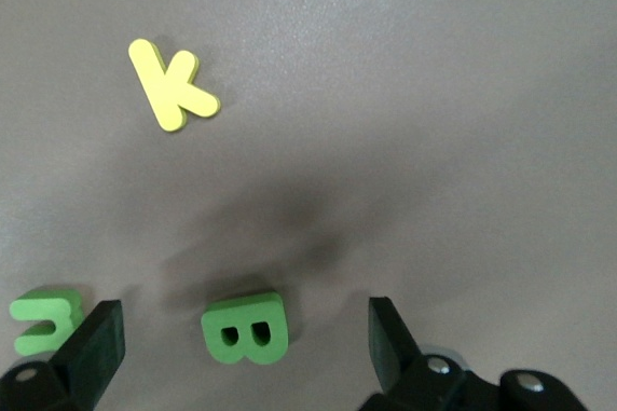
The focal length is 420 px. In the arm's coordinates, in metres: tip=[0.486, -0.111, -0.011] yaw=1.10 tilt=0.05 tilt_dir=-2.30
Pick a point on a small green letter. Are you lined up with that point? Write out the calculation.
Small green letter: at (242, 327)
Going straight down, the gripper lands at: (246, 305)
Error right in the picture ≈ -0.001 m
Error up in the picture ≈ -0.004 m
Picture right, in the arm's axes = (cos(yaw), sin(yaw)) = (cos(1.10), sin(1.10)) = (0.454, 0.891)
Picture up, in the arm's axes = (-sin(yaw), cos(yaw)) = (-0.891, 0.454)
Move = error right * picture right + error up * picture up = -0.001 * (0.454, 0.891) + (-0.004) * (-0.891, 0.454) = (0.003, -0.003) m
Goal = tip + move = (0.486, -0.111) + (0.003, -0.003) = (0.489, -0.114) m
Length of the move = sqrt(0.003^2 + (-0.003)^2) = 0.004 m
Lined up (within 0.02 m)? 0.004 < 0.02, so yes
